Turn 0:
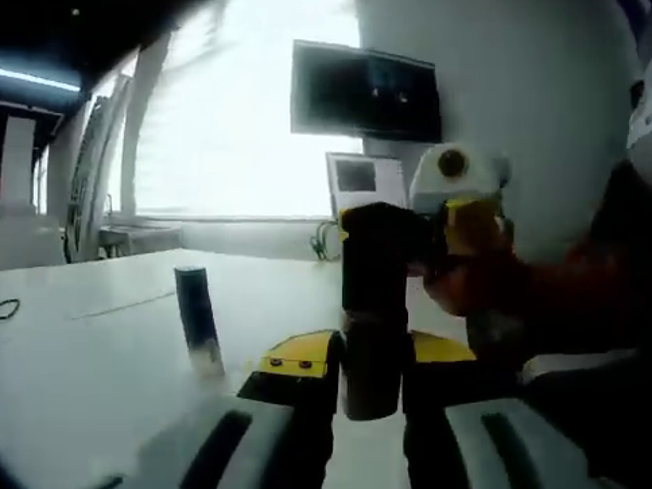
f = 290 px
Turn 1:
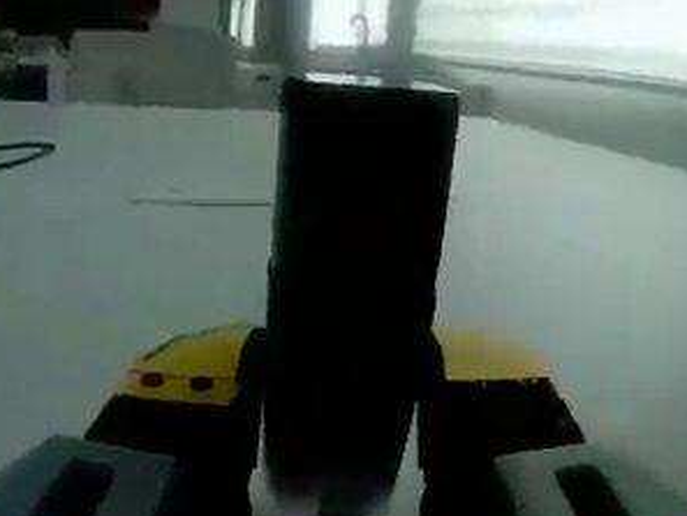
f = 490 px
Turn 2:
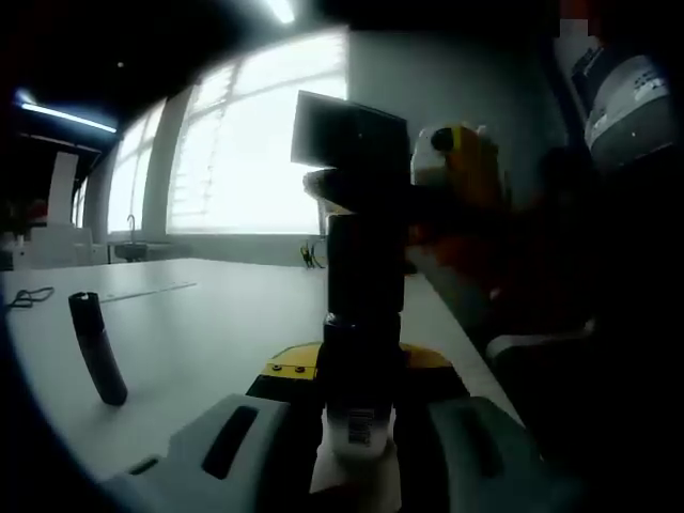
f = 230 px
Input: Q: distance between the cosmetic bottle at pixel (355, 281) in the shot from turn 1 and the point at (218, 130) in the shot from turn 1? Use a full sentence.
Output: Between the cosmetic bottle at pixel (355, 281) in the shot from turn 1 and the point at (218, 130) in the shot from turn 1, the distance is 0.677 m.
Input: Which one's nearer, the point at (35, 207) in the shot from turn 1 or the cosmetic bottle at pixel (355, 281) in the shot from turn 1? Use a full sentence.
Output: Between the point at (35, 207) in the shot from turn 1 and the cosmetic bottle at pixel (355, 281) in the shot from turn 1, the one more in the foreground is the cosmetic bottle at pixel (355, 281) in the shot from turn 1.
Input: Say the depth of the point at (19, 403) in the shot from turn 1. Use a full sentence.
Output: The point at (19, 403) in the shot from turn 1 has a depth from the camera of 0.154 m.
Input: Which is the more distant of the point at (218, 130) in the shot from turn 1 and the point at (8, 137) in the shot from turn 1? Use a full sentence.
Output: Measured from the camera, the farther of the point at (218, 130) in the shot from turn 1 and the point at (8, 137) in the shot from turn 1 is the point at (218, 130) in the shot from turn 1.
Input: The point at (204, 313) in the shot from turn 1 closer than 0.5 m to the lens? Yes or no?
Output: yes
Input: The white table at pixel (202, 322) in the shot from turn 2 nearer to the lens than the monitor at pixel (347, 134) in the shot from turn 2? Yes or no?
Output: yes
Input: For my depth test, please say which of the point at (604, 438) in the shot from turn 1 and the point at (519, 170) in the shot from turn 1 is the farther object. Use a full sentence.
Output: Measured from the camera, the farther of the point at (604, 438) in the shot from turn 1 and the point at (519, 170) in the shot from turn 1 is the point at (519, 170) in the shot from turn 1.
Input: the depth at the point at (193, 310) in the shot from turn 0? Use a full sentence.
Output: Along the camera's viewing axis, the point at (193, 310) in the shot from turn 0 is 0.270 m out.
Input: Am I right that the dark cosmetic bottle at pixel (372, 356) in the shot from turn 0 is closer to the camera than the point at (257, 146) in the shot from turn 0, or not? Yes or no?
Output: yes
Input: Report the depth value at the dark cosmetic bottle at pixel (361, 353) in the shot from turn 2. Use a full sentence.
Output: From the lens, the dark cosmetic bottle at pixel (361, 353) in the shot from turn 2 is about 0.086 m away.
